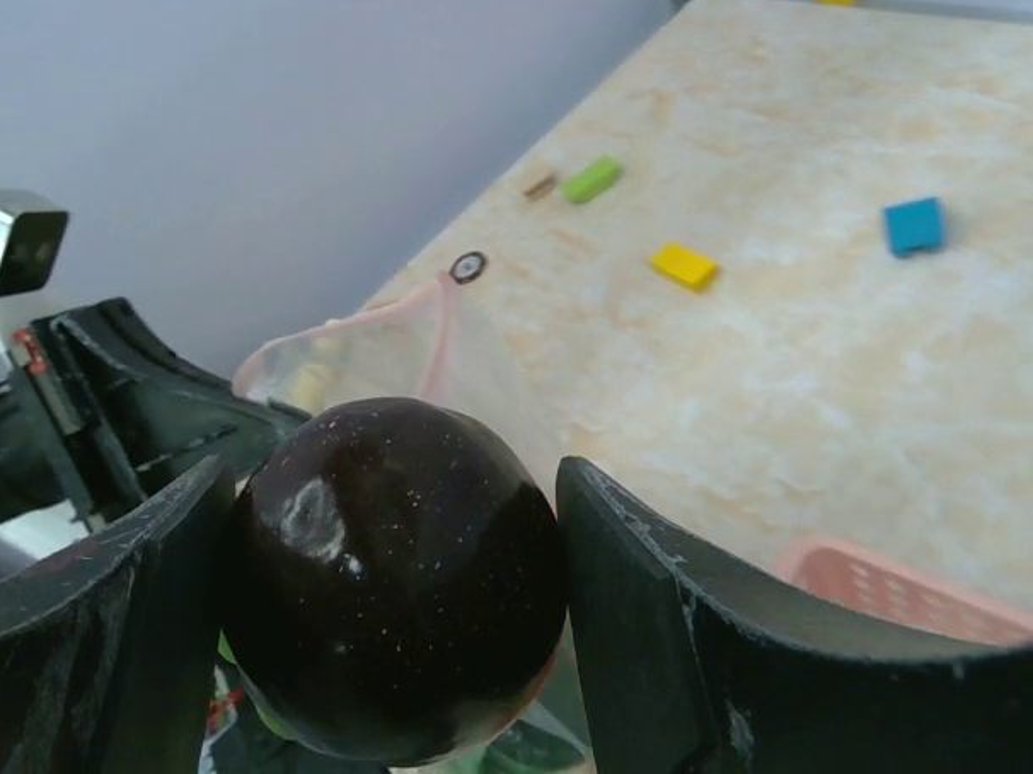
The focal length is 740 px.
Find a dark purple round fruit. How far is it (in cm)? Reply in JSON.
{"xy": [392, 607], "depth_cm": 10.8}
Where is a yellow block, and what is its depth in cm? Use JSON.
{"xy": [679, 263], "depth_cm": 57.5}
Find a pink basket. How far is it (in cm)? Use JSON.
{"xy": [839, 570], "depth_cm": 34.0}
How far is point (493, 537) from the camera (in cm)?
11.6
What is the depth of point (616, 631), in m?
0.105
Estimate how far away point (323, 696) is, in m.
0.108
